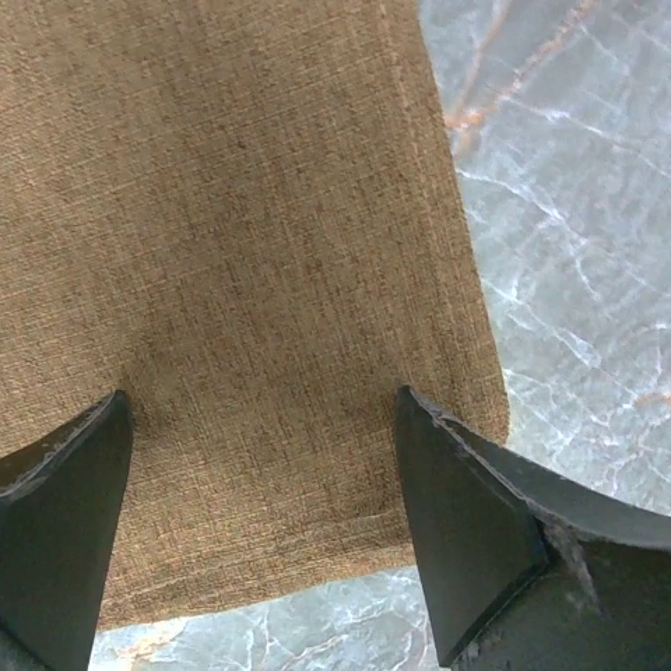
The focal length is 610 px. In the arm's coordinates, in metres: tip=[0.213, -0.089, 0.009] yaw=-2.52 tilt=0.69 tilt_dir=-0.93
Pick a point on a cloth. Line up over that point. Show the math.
Cloth: pixel (39, 203)
Going straight down, the gripper lands at: (263, 400)
Offset right in the picture ≈ -0.054 m
Offset up in the picture ≈ 0.048 m
Picture right, in the arm's axes = (cos(yaw), sin(yaw)) = (cos(-2.52), sin(-2.52)) = (-0.813, -0.582)
Picture up, in the arm's axes = (-sin(yaw), cos(yaw)) = (0.582, -0.813)
Move = offset right × picture right + offset up × picture up = -0.054 × (-0.813, -0.582) + 0.048 × (0.582, -0.813) = (0.072, -0.008) m
Target = tip + move = (0.213, -0.089) + (0.072, -0.008) = (0.285, -0.097) m
Length of the move = √(0.072² + (-0.008)²) = 0.072 m
Already lined up (within 0.02 m)? 0.072 ≥ 0.02, so no
